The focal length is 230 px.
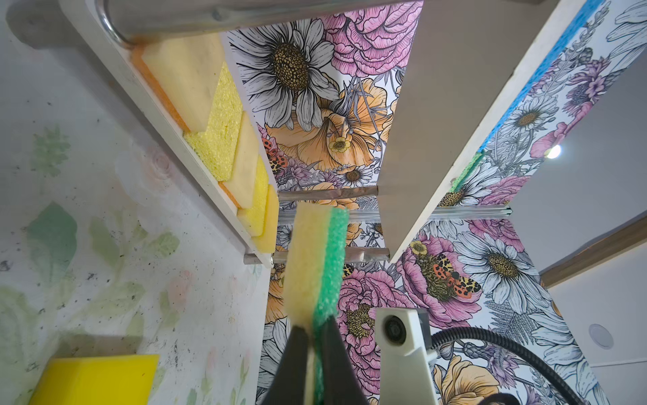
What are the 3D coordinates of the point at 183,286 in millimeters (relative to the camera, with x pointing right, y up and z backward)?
(-181, -115, -308)

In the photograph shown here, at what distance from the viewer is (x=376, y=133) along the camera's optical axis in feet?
2.21

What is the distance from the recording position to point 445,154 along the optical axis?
0.835 feet

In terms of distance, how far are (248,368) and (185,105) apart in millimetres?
573

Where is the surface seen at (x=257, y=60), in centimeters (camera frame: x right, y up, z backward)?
(-13.6, 29.2, -52.3)

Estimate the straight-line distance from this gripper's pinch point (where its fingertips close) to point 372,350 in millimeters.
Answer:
740

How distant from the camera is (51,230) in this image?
162 millimetres

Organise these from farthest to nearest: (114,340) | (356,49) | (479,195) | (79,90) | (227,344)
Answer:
1. (479,195)
2. (356,49)
3. (227,344)
4. (114,340)
5. (79,90)

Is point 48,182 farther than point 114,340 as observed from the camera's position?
No

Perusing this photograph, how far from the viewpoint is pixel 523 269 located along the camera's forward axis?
81.4cm

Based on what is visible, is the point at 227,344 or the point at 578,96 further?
the point at 578,96

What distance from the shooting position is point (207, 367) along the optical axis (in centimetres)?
36.0

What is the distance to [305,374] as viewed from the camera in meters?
0.06

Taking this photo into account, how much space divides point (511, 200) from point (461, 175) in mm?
898

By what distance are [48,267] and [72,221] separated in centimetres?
3.3

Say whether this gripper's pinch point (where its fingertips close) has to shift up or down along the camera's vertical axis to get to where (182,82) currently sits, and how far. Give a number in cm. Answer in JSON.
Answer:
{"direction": "up", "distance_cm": 13.4}

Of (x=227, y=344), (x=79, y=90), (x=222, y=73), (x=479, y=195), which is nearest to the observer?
(x=79, y=90)

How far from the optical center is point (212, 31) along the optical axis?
0.15m

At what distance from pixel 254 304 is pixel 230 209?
375mm

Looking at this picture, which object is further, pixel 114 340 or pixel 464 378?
pixel 464 378

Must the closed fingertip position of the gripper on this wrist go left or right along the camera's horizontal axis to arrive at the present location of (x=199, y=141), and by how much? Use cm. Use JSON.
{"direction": "left", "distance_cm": 11.2}

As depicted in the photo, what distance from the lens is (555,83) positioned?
0.57m

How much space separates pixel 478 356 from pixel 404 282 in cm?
26.7

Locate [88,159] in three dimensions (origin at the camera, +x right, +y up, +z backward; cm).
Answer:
(-19.1, 2.9, -19.0)

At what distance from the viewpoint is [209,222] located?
378 millimetres

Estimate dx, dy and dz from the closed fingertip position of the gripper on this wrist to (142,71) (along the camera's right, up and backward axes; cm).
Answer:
(-12.2, 13.3, -6.4)

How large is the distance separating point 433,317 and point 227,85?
837 mm
